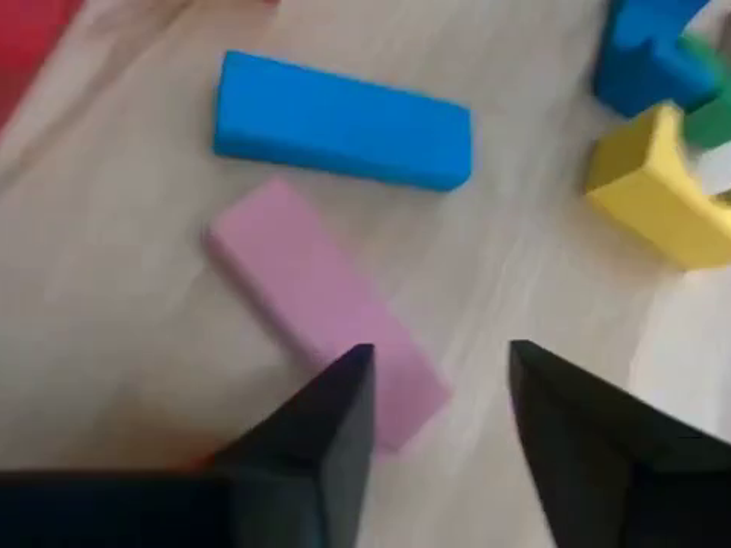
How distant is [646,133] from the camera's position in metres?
0.164

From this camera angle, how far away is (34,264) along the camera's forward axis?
0.118 meters

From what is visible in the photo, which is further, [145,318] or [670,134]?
[670,134]

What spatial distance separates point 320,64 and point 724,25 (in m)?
0.218

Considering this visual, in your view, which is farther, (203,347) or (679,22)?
(679,22)

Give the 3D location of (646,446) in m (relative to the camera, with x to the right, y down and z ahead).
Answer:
(0.035, 0.022, 0.060)

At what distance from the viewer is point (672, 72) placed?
0.176m

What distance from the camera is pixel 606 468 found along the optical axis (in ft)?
0.209

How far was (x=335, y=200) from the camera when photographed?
148mm

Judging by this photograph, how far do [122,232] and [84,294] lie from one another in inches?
0.69

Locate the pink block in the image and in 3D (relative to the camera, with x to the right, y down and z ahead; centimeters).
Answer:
(328, 317), at (-1.0, 1.2, 13.8)

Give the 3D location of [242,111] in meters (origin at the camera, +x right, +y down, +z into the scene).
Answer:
(-0.031, -0.042, 0.128)

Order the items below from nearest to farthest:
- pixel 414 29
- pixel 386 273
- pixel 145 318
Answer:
pixel 145 318 < pixel 386 273 < pixel 414 29

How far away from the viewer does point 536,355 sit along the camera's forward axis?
9.6cm

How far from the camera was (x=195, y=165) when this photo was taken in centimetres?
13.6

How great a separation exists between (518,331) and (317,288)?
0.069 metres

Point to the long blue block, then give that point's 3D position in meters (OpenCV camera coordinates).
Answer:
(341, 124), at (-0.006, -0.041, 0.138)

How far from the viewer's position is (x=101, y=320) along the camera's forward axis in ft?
0.396

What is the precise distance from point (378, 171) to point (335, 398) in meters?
0.083

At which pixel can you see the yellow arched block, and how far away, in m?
(672, 192), 0.161 m
